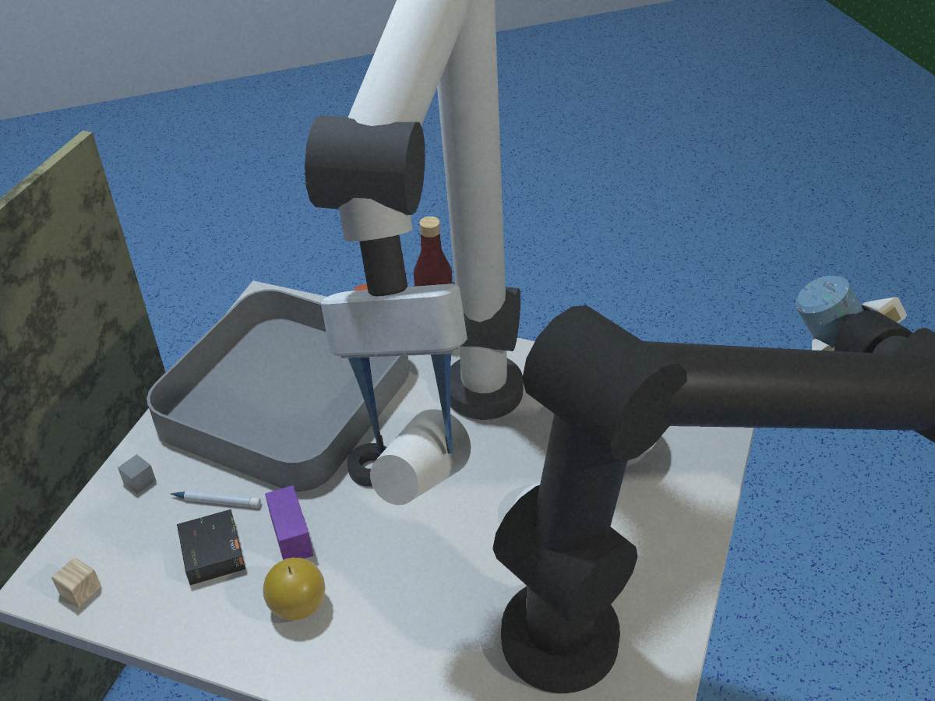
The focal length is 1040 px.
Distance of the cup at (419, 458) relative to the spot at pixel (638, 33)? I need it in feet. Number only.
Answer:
12
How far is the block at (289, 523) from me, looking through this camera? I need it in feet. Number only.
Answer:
4
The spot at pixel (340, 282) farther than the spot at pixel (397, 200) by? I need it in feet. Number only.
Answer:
7
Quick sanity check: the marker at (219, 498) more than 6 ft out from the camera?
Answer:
no
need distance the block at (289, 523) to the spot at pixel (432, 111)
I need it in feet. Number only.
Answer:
9
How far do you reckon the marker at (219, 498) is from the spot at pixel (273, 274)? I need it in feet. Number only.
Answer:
6
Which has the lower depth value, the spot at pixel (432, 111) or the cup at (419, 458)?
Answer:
cup at (419, 458)
